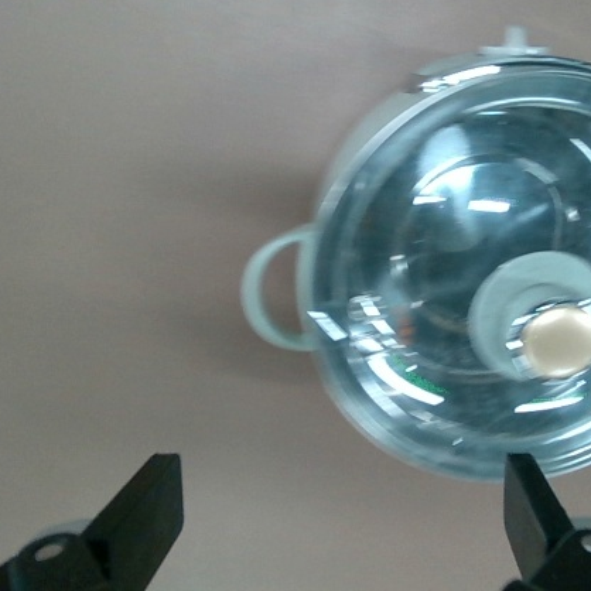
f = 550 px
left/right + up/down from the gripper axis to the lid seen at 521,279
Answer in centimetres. right 7.8 cm / up 4.3 cm
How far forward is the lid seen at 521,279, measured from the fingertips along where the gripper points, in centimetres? about 10.4 cm
